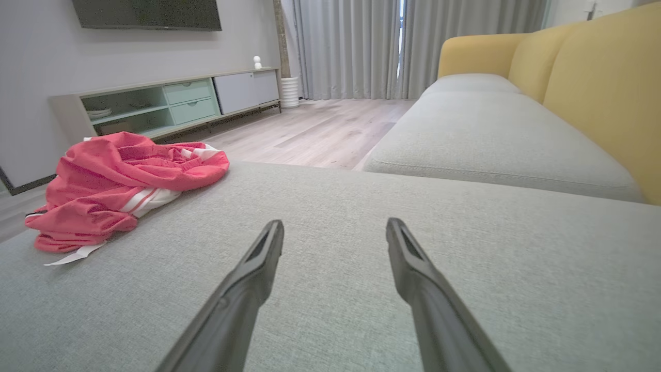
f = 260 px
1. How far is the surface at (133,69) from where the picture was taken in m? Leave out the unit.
1.89
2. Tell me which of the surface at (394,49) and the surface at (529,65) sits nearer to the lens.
surface at (529,65)
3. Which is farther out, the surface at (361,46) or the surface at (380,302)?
surface at (361,46)
